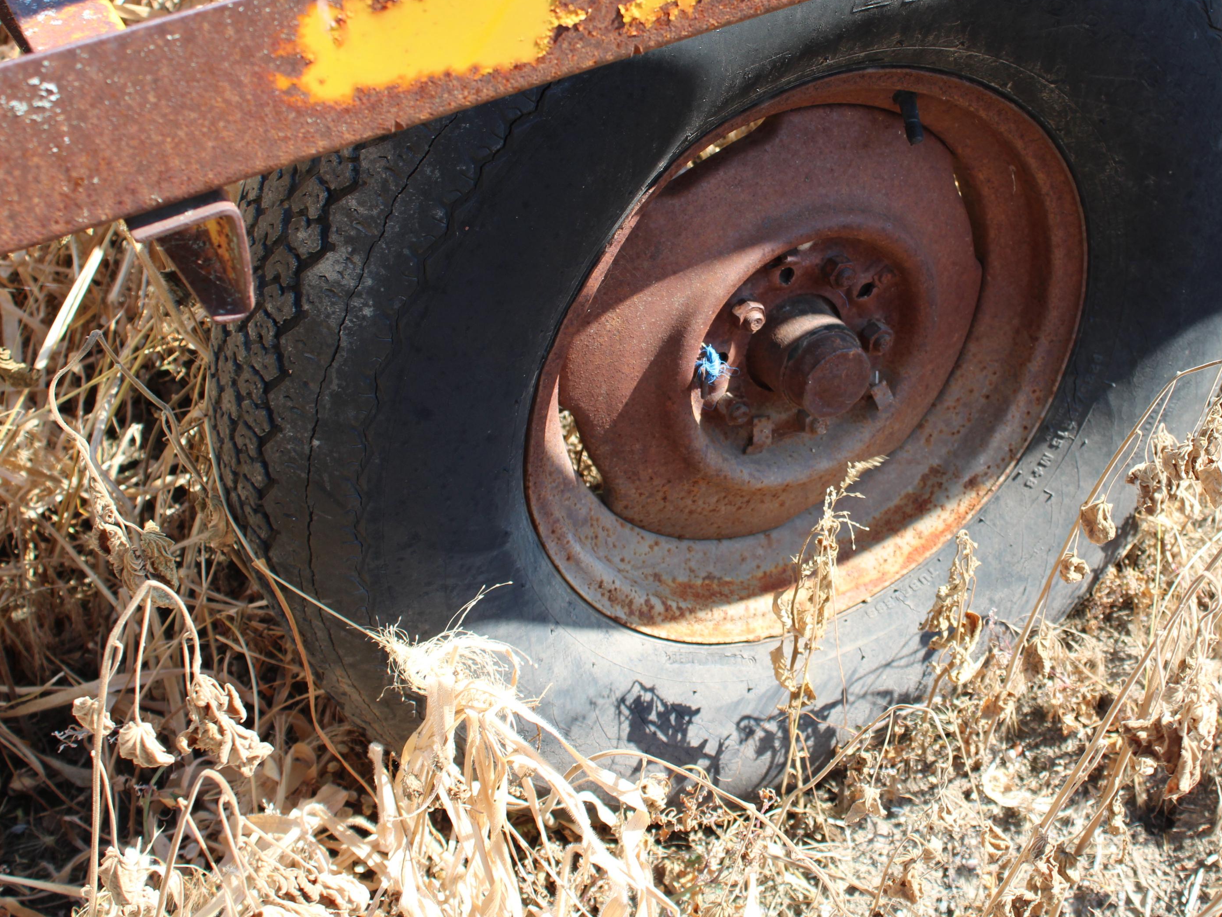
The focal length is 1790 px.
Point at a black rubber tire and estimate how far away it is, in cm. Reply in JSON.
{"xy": [542, 201], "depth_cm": 91.6}
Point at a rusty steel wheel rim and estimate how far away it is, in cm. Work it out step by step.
Position in the image: (812, 350)
Edge pixels: (576, 587), (1034, 124)
Apparent size = √((1034 − 576)² + (587 − 124)²) = 651 px
Real size ≈ 42.7 cm
Depth = focal length × real size ÷ apparent size = 1790 × 42.7 ÷ 651 = 117.4 cm
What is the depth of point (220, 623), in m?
1.315
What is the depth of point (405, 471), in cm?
95.5
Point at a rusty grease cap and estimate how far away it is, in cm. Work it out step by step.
Position in the image: (811, 357)
Edge pixels: (769, 315), (856, 401)
Apparent size = √((856 − 769)² + (401 − 315)²) = 122 px
Real size ≈ 7.8 cm
Depth = focal length × real size ÷ apparent size = 1790 × 7.8 ÷ 122 = 114.4 cm
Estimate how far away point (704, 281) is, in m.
1.089
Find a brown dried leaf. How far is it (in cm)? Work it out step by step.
Position in the image: (220, 726)
Edge pixels: (192, 681), (252, 772)
Apparent size = √((252 − 192)² + (772 − 681)²) = 109 px
Real size ≈ 5.7 cm
Depth = focal length × real size ÷ apparent size = 1790 × 5.7 ÷ 109 = 93.6 cm
